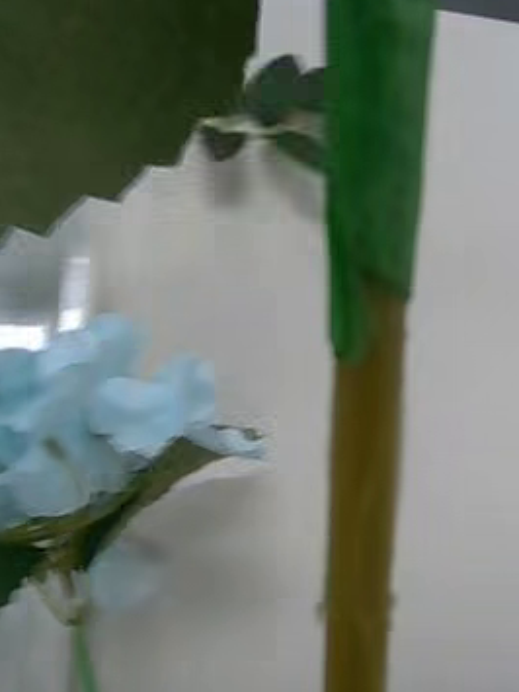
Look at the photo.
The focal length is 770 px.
[request] Which is nearer to the camera, would you say: the spot at pixel (260, 687) or the spot at pixel (278, 236)?
[reply] The spot at pixel (260, 687)
[request] Which is nearer to the camera, would you say: the spot at pixel (217, 675) or the spot at pixel (320, 232)?
[reply] The spot at pixel (217, 675)
[request] Tell me the distance from the viewpoint to the spot at pixel (283, 540). A rough figure will do.
[reply] Around 39 centimeters
[request] Can you tell how far the spot at pixel (104, 669) is from the camera? A rough figure will do.
[reply] Around 35 centimeters
[request] Checking: how far is the spot at pixel (319, 433) from my camera right now? A rough figure will do.
[reply] Around 42 centimeters
[request] The spot at pixel (320, 232) from the spot at pixel (217, 675), distance? A rough figure will do.
[reply] Around 26 centimeters
[request] How far from the spot at pixel (278, 236) is the spot at pixel (283, 540)? A rough figure will do.
[reply] Around 18 centimeters
